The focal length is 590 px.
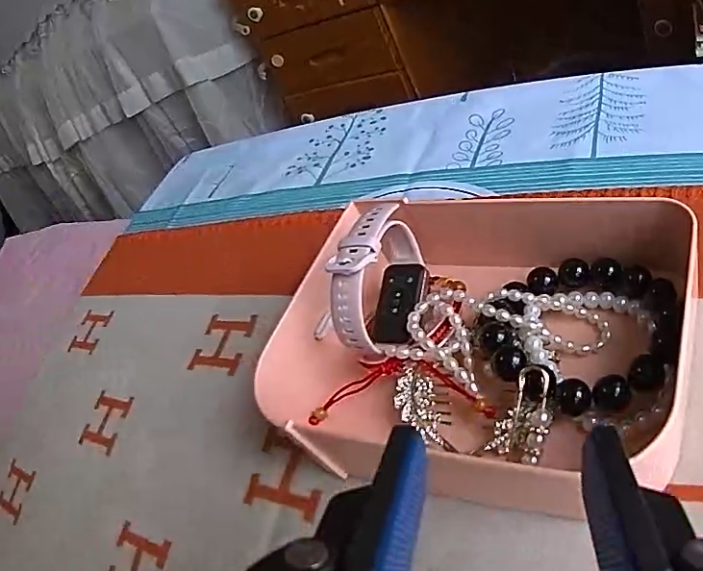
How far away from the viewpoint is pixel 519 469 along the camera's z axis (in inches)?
6.84

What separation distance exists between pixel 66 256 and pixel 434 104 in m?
0.77

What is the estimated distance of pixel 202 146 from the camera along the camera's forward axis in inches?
57.38

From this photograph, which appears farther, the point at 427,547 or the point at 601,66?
the point at 601,66

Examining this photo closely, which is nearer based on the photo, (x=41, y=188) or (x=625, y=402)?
(x=625, y=402)

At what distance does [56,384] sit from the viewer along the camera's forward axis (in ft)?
1.46

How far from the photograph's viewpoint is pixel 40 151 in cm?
171.1

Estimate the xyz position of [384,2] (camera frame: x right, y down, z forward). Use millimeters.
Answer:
(40, -560, 1077)

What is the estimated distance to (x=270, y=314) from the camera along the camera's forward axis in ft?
1.19

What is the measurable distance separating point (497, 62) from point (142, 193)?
106.1 centimetres

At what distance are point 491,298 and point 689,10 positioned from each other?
0.87m

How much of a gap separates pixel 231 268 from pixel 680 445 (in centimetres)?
31.9

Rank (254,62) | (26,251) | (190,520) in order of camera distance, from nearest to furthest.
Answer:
(190,520)
(26,251)
(254,62)

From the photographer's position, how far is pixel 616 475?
0.316 ft

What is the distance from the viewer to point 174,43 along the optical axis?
1.25 metres

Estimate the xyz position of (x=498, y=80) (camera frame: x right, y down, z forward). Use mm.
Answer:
(335, -494, 1316)

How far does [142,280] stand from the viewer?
479 millimetres

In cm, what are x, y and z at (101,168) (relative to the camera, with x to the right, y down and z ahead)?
(-76.7, -33.8, 163.5)

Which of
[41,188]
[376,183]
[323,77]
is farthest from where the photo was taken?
[41,188]

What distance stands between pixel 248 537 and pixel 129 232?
381 millimetres

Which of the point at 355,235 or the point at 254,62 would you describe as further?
the point at 254,62

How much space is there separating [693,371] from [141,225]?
502 mm

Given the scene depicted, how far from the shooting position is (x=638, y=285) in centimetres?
23.6
